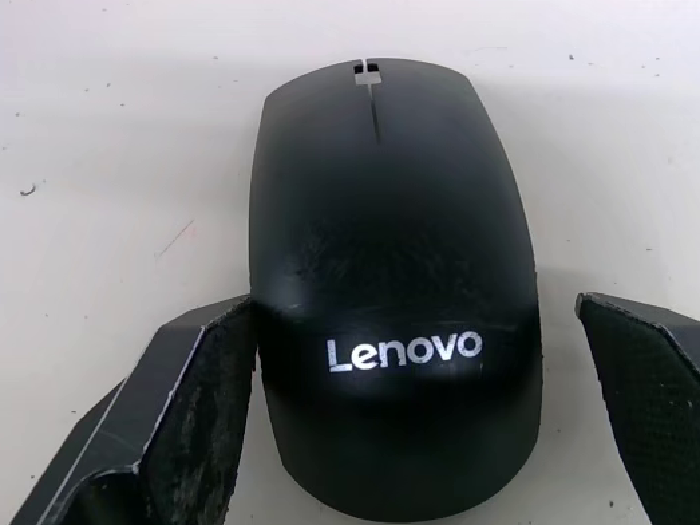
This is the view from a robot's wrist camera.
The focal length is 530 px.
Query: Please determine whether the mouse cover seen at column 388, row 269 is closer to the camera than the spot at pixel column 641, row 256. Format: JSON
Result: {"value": true}
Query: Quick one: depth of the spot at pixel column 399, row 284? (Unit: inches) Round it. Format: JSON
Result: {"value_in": 4}
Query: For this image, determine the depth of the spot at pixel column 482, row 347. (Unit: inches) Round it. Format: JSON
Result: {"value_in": 3}
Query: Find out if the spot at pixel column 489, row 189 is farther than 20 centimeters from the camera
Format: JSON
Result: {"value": false}
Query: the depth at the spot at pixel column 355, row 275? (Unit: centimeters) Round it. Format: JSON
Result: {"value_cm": 9}
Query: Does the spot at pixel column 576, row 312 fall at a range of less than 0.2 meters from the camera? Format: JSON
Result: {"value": true}
